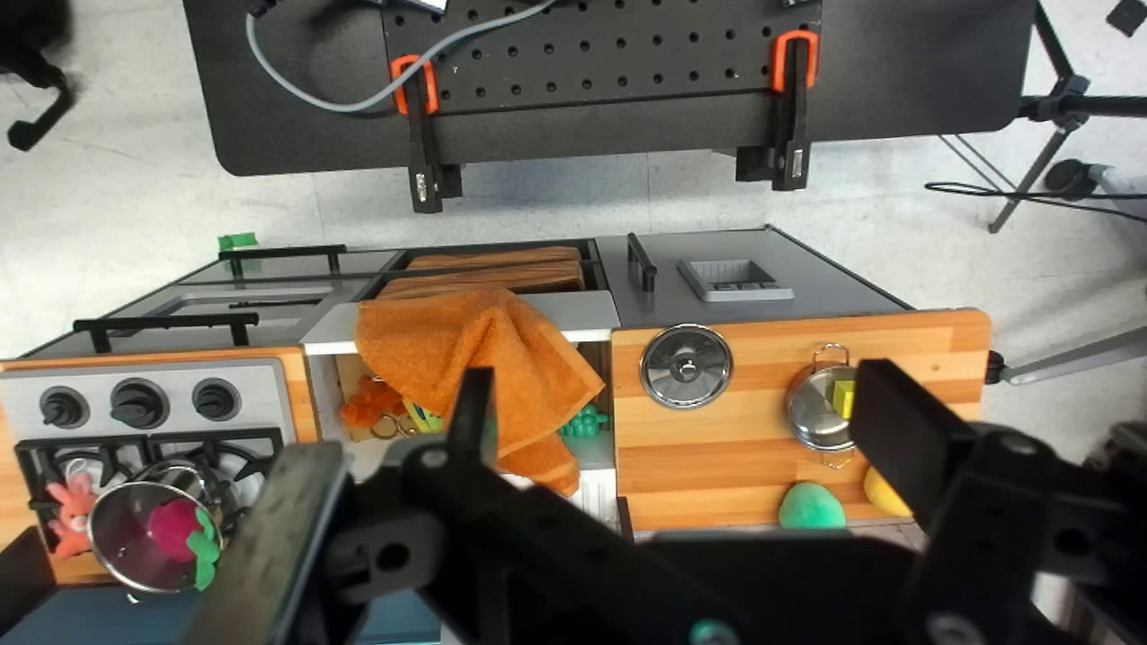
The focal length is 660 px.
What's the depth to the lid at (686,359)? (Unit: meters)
Roughly 0.726 meters.
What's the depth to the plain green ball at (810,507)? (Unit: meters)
Roughly 0.778 meters.
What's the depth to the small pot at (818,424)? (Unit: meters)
Roughly 0.752 meters.
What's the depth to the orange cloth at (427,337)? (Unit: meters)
Roughly 0.703 meters.
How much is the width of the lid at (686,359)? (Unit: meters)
Approximately 0.102 meters.
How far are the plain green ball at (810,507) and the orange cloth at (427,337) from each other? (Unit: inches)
About 19.2 inches, straight-line.
